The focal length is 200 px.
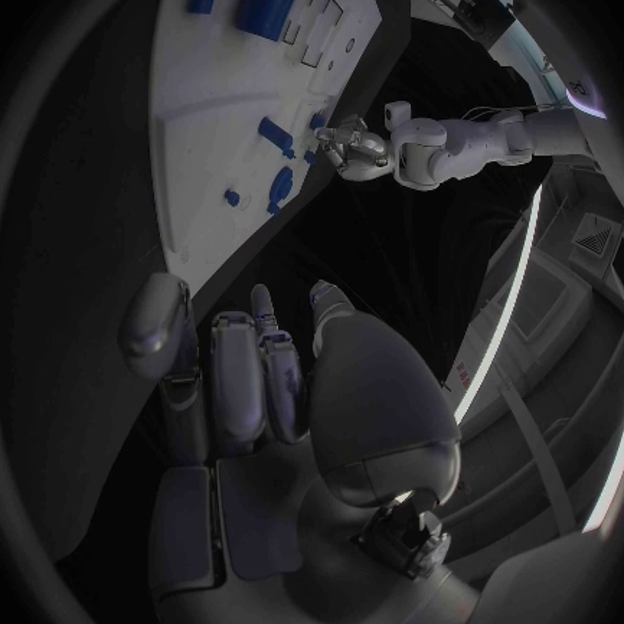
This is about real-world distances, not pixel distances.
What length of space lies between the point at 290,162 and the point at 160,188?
0.844 feet

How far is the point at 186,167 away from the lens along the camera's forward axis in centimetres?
11.7

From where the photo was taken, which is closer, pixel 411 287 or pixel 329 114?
pixel 329 114

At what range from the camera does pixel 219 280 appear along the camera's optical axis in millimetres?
331

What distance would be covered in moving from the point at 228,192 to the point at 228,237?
9.6 centimetres

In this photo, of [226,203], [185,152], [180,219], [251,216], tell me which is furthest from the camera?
[251,216]

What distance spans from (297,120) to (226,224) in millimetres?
155

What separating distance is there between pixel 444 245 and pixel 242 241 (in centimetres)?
91.9

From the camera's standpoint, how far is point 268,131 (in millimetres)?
161

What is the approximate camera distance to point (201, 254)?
224mm

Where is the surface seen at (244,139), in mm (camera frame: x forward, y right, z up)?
(156, -66, 135)

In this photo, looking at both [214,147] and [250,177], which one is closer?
[214,147]

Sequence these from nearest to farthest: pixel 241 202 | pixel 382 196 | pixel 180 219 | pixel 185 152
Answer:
pixel 185 152 → pixel 180 219 → pixel 241 202 → pixel 382 196

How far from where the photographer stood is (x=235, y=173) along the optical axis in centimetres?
17.9

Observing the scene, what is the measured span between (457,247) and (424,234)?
0.24 metres

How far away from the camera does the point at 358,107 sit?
446mm

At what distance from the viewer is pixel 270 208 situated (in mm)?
343

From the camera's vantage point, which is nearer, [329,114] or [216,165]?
[216,165]

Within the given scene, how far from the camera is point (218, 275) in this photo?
0.32m

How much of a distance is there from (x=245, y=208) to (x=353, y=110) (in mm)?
426

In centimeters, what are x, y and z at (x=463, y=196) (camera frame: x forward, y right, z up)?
(75.0, 76.7, 47.9)

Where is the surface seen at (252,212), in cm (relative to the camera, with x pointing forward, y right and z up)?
(30.4, -9.9, 13.4)

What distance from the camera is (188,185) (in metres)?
0.13
